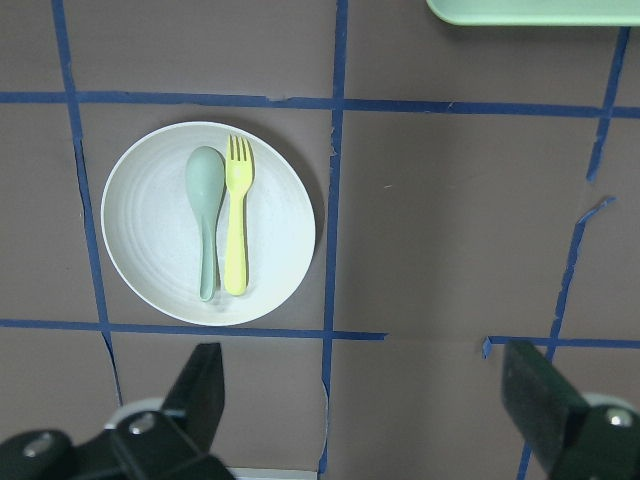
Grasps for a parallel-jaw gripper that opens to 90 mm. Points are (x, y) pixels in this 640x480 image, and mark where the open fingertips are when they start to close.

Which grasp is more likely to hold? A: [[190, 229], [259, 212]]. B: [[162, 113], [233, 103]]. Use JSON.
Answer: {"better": "A", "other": "slips"}

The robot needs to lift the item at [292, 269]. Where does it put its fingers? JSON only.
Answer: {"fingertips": [[194, 233], [256, 221]]}

